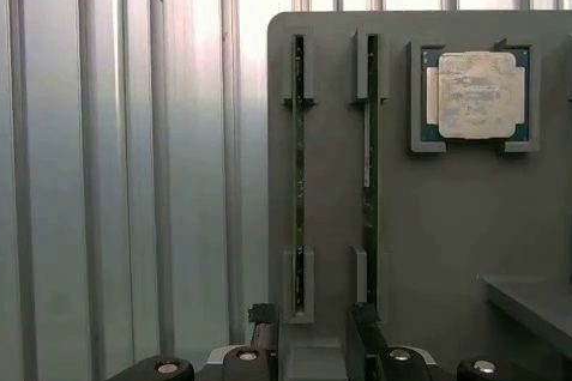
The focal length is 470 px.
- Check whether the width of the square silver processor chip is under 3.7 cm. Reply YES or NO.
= NO.
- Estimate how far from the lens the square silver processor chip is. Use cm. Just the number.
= 23.4
